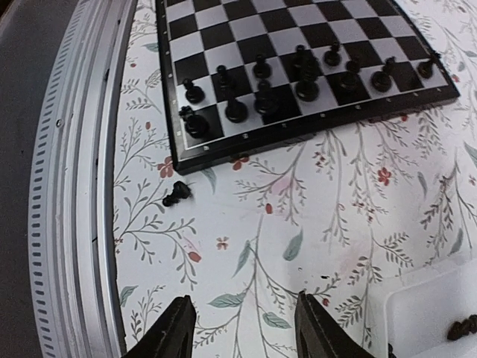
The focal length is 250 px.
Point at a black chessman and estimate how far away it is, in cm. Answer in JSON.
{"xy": [194, 93], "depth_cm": 20.4}
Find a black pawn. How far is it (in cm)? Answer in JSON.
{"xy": [262, 70], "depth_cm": 20.1}
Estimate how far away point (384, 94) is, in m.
0.18
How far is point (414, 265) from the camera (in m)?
0.17
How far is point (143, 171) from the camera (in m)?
0.22
